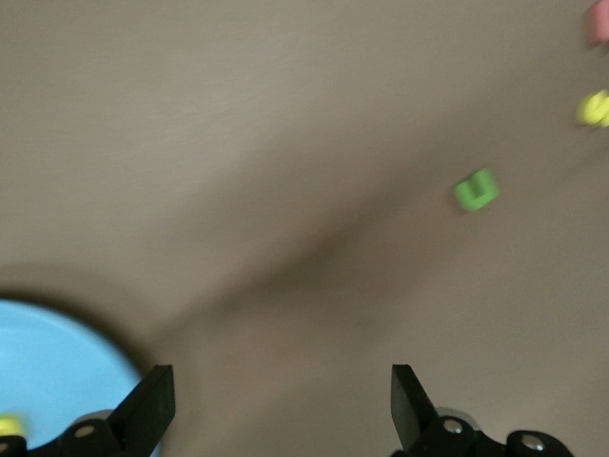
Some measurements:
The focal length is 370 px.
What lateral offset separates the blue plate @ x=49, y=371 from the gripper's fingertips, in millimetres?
My estimate is 163 millimetres left.
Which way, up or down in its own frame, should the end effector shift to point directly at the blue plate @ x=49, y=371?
Shift down.
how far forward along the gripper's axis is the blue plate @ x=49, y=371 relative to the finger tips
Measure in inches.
Roughly 3.1 inches.
